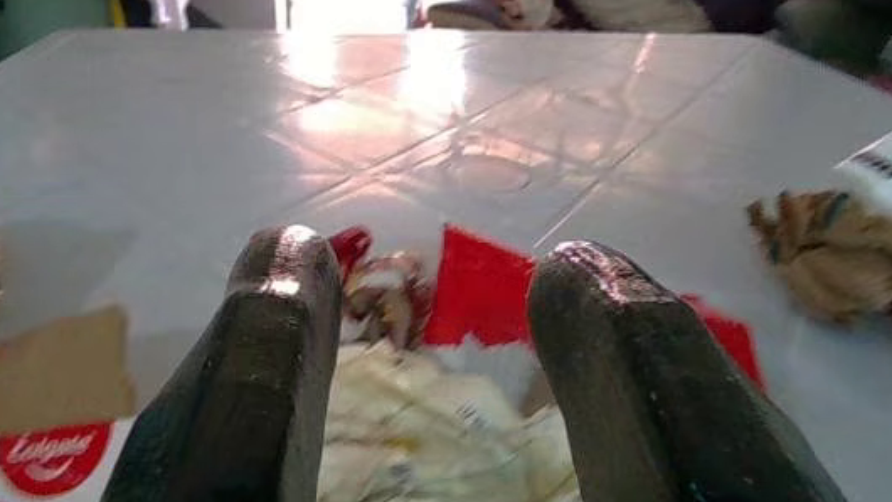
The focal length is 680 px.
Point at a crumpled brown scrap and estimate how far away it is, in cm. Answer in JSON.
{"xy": [838, 258], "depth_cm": 26.8}
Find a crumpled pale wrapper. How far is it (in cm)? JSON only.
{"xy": [436, 479], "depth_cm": 16.2}
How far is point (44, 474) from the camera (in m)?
0.178
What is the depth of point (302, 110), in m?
0.517
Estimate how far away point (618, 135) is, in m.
0.486
